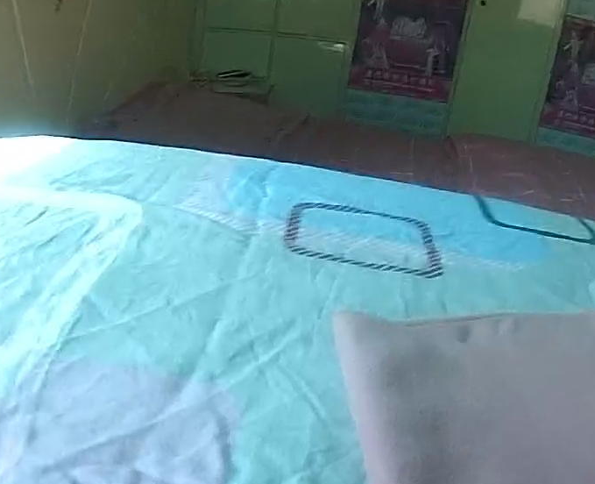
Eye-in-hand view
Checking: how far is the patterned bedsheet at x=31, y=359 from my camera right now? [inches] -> 10.4
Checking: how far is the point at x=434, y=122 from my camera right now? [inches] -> 91.4
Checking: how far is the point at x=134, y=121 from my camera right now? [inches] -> 59.6
